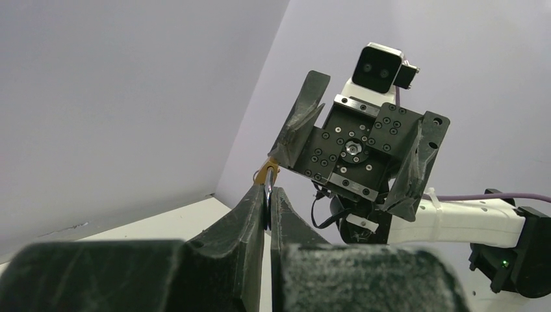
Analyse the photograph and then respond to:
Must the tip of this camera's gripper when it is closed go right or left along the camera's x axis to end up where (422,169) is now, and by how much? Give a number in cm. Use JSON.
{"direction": "right", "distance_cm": 11.5}

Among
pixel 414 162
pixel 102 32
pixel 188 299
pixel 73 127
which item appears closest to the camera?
pixel 188 299

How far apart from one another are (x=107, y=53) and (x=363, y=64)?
475mm

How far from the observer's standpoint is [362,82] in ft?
0.977

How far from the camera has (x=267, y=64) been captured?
95.3 cm

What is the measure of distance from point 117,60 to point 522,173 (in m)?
0.957

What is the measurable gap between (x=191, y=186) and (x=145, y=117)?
340 millimetres

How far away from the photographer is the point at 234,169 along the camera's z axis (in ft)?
3.421

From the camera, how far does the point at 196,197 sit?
1001mm

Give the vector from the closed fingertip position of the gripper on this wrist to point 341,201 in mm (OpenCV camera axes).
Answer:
(84, 38, 211)

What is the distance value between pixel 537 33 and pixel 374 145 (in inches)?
28.03

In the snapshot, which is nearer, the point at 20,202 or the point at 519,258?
the point at 519,258

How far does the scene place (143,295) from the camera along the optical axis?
0.030m

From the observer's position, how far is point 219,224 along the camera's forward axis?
93 mm

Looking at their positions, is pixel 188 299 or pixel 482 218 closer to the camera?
pixel 188 299

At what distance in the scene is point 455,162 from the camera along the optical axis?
75.5cm

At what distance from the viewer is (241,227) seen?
89mm

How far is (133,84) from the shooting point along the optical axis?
23.31 inches

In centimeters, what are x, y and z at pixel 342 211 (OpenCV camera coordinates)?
(7.8, 6.5, 34.8)

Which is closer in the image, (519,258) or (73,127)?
(519,258)

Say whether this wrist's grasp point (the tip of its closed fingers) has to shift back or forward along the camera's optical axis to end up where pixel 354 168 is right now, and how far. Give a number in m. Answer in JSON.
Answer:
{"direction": "forward", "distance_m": 0.128}

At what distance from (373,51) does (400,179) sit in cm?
14.3

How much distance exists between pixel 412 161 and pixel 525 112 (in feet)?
2.318

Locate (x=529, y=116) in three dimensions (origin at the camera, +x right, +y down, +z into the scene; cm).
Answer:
(61.0, -10.5, 68.0)

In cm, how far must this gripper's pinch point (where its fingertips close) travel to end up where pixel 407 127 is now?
17.8

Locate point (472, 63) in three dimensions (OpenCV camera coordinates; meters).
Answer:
(0.497, -0.246, 0.717)

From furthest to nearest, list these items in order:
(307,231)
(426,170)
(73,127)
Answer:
(73,127) > (426,170) > (307,231)
